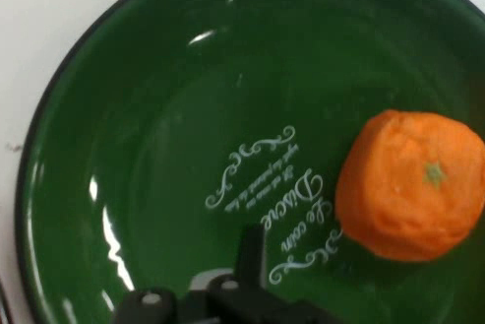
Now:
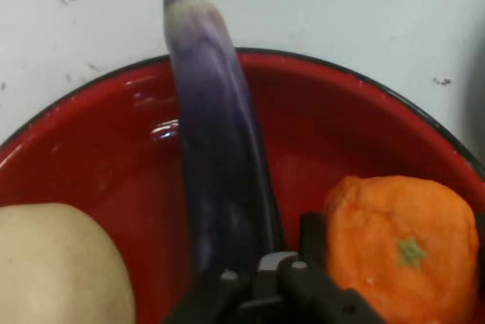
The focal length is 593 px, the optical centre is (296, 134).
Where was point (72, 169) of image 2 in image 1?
out of view
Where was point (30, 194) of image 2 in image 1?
out of view
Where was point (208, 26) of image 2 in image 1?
out of view
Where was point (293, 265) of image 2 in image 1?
on the gripper
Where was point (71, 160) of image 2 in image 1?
out of view
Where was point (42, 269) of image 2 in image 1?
out of view
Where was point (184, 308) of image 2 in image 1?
on the gripper
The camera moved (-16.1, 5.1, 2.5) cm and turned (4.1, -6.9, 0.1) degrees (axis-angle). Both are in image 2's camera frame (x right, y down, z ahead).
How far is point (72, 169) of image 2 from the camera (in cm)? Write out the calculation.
Same point in image 1: out of view, so can't triangulate
Estimated depth ≈ 25.9 cm
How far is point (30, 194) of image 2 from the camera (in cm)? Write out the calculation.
Same point in image 1: out of view, so can't triangulate
Estimated depth ≈ 25.1 cm
